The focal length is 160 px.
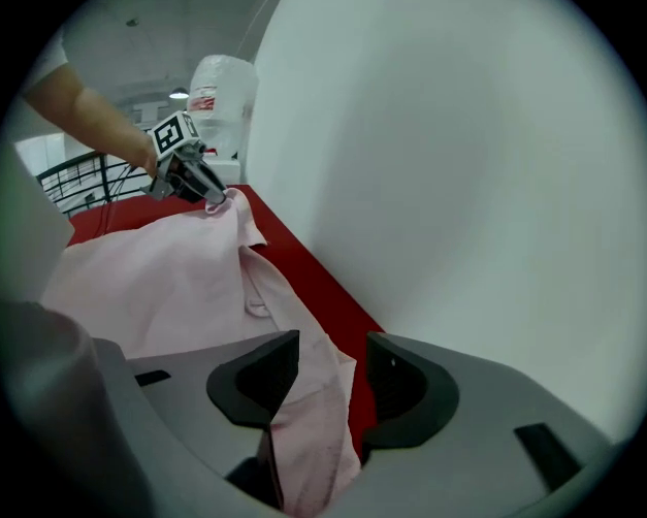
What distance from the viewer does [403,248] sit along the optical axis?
160mm

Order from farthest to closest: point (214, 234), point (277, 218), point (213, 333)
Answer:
1. point (277, 218)
2. point (214, 234)
3. point (213, 333)

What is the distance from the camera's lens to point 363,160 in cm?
17.6

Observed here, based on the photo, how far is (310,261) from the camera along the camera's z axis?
290mm

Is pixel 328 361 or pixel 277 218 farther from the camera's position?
pixel 277 218

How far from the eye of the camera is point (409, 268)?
15.9 cm

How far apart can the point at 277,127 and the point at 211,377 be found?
0.502 meters

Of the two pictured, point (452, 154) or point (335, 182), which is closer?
point (452, 154)

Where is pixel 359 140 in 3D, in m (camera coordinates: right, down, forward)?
(0.046, -0.155, 0.172)

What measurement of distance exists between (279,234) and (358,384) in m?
0.312

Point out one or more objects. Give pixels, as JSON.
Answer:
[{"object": "shirt", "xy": [311, 408]}]

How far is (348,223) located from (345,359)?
0.571ft

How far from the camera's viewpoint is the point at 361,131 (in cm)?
16.5

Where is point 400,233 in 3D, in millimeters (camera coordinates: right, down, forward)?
(86, -28, 160)

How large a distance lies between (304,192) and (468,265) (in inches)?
11.19

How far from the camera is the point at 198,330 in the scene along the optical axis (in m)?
0.136

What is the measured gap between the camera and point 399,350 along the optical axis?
6.9 cm

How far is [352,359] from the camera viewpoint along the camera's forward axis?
144 mm
